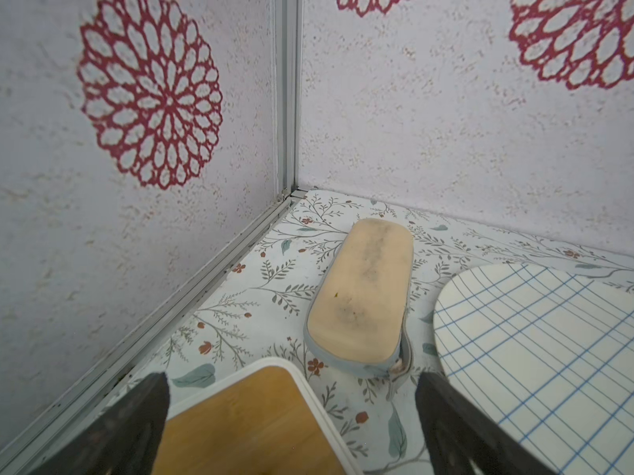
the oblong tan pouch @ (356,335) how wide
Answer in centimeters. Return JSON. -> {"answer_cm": 8}
